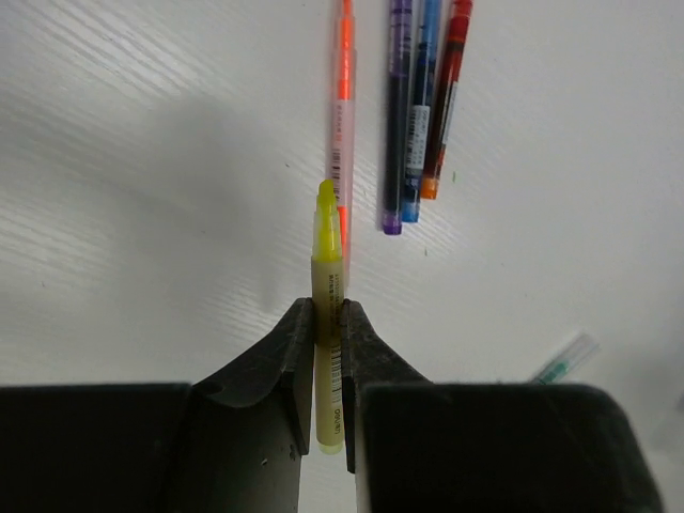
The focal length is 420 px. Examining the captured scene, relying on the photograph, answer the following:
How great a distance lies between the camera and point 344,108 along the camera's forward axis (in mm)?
190

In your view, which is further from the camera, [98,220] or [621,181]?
[621,181]

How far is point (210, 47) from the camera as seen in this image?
0.17 meters

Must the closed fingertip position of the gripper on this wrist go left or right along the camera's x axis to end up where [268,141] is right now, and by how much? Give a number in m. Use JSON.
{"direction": "left", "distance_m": 0.028}

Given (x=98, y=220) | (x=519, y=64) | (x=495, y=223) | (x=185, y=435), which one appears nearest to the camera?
(x=185, y=435)

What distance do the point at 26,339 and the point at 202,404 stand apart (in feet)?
0.61

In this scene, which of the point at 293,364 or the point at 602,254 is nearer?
the point at 293,364

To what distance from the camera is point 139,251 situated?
0.597 feet

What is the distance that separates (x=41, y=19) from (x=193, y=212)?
0.09 meters

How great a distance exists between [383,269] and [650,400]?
30.1 cm

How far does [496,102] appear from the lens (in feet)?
0.72

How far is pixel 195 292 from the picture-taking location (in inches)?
7.71

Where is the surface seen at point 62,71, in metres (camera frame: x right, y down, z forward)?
(-0.105, -0.071, 0.154)

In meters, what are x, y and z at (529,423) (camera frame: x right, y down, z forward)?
(0.014, 0.012, 0.032)

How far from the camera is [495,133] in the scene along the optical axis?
0.23 m

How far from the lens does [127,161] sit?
170mm

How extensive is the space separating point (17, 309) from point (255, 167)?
0.380 feet

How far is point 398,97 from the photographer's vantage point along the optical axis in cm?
19.6

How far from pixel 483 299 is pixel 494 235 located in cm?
4.1

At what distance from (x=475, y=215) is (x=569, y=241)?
7.9 centimetres

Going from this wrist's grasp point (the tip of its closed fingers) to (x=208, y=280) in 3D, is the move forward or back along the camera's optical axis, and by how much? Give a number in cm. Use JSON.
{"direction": "forward", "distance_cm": 4.7}

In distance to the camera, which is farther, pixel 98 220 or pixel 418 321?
pixel 418 321

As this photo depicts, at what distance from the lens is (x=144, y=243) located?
182mm

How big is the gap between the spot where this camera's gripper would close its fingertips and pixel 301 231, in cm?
6.6

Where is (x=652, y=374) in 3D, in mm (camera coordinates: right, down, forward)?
(260, 95, 349)

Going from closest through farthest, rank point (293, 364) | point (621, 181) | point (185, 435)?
point (185, 435) < point (293, 364) < point (621, 181)

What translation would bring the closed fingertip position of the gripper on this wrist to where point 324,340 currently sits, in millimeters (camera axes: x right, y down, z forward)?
(-1, 9, -13)
